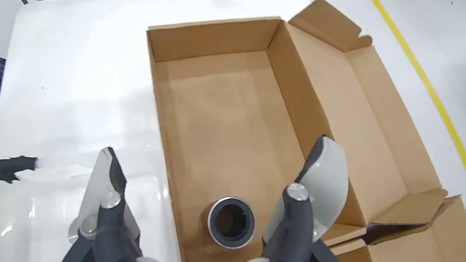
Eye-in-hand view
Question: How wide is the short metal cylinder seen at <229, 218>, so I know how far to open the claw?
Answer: 5 centimeters wide.

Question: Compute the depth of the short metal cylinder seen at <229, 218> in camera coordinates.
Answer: Looks like 24 centimeters.

